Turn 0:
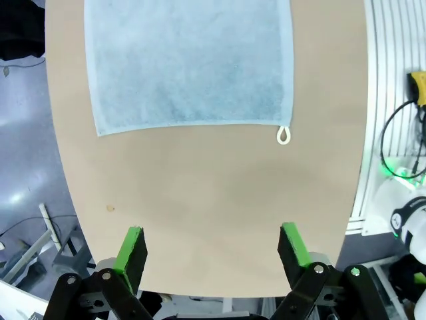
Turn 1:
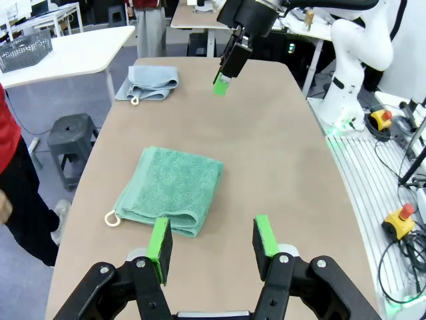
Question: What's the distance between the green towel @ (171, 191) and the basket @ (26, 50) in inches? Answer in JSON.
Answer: {"result_in": 44.5}

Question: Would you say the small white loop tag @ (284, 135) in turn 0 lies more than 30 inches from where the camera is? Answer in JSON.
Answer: {"result": false}

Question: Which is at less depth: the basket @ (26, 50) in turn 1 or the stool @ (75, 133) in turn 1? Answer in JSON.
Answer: {"result": "basket"}

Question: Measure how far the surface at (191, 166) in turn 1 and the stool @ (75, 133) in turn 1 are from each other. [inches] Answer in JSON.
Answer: {"result_in": 42.5}

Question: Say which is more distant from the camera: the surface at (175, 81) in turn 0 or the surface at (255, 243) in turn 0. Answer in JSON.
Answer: {"result": "surface at (255, 243) in turn 0"}

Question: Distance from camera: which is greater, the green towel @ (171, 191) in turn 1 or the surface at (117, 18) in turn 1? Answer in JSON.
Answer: {"result": "surface at (117, 18) in turn 1"}

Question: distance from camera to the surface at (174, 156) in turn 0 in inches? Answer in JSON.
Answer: {"result_in": 16.5}

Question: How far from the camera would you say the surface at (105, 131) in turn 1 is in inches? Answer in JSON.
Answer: {"result_in": 23.2}

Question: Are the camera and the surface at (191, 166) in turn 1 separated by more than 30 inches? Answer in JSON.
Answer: {"result": false}

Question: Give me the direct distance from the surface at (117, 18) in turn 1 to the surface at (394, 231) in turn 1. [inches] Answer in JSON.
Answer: {"result_in": 163.4}

